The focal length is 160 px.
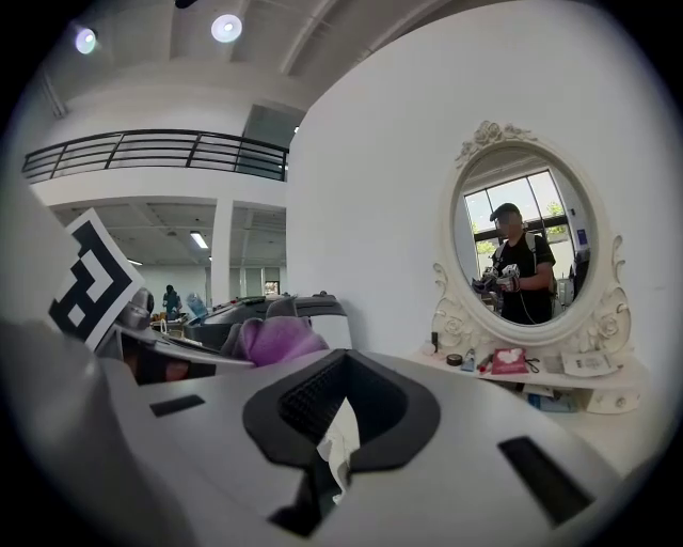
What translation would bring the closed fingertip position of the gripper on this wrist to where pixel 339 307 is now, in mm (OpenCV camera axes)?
(-21, 119, 666)

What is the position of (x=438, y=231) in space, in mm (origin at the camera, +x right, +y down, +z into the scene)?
(335, -147, 529)

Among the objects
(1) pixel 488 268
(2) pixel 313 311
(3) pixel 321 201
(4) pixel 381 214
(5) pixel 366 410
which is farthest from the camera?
(3) pixel 321 201

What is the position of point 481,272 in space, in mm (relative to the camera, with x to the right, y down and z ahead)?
(454, 4, 444)

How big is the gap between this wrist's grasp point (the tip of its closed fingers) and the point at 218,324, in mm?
560

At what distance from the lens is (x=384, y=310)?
2.508 feet

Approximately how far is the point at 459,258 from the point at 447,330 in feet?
0.845

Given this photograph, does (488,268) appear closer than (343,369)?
No

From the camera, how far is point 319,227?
1297 mm

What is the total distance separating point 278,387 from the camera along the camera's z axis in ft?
0.198

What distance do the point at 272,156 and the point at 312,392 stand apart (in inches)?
127.69

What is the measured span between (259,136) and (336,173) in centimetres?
310.4

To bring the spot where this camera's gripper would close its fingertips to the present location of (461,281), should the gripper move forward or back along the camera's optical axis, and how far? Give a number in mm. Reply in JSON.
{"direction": "forward", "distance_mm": 355}

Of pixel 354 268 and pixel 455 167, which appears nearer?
pixel 455 167

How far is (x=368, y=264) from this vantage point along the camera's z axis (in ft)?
2.773

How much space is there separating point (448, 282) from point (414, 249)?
0.635ft

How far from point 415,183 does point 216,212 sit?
2.219 metres

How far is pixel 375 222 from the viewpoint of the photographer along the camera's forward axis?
0.796m

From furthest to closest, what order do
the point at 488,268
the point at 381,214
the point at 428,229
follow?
the point at 381,214 → the point at 428,229 → the point at 488,268

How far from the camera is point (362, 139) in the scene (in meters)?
0.842

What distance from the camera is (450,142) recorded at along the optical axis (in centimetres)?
44.0

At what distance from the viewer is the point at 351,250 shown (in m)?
0.963

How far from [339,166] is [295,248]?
1.049m

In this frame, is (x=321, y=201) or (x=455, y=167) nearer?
(x=455, y=167)

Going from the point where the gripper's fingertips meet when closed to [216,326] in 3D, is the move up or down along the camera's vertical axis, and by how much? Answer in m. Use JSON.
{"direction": "down", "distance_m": 0.130}

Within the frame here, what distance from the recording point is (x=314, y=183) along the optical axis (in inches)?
55.02

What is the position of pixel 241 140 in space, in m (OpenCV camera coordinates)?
(-1.753, -2.220, 1.992)
